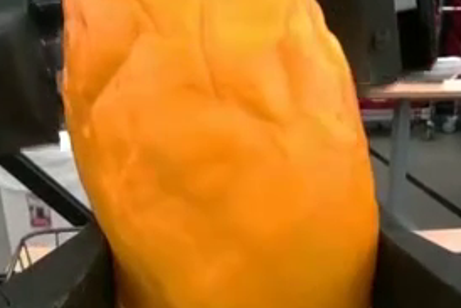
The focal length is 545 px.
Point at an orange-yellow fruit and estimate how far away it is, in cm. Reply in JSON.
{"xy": [224, 129], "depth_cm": 8.7}
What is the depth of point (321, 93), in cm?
9.2
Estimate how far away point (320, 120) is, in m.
0.091
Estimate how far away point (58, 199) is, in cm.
57.7
